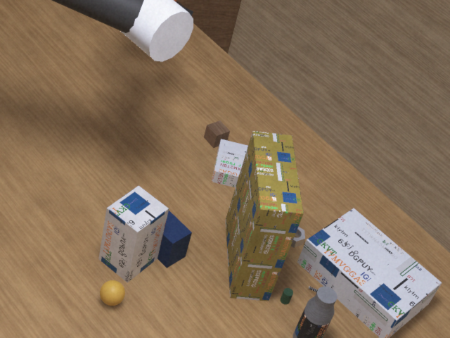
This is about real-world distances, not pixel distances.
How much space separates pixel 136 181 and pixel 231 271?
0.819ft

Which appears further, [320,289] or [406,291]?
[406,291]

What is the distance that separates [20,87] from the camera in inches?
62.14

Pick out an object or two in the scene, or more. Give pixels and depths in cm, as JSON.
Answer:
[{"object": "ball", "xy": [112, 292], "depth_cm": 125.7}, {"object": "bottle", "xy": [316, 315], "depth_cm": 123.9}]

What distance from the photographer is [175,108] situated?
63.95 inches

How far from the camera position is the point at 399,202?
2731 mm

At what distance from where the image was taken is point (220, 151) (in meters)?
1.523

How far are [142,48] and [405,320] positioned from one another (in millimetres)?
597

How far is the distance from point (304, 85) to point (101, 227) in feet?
5.859

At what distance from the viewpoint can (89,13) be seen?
3.690 feet

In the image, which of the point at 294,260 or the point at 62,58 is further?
the point at 62,58

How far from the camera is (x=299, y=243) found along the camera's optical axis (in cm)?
143.7

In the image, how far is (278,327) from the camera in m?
1.316

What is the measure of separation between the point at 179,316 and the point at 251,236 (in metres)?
0.177

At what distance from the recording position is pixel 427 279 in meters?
1.366

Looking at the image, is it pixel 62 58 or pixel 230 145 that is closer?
pixel 230 145

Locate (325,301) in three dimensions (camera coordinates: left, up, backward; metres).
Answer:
(-0.145, -0.189, -1.224)

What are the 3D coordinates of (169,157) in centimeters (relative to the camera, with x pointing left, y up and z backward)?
(9.9, 2.1, -152.9)
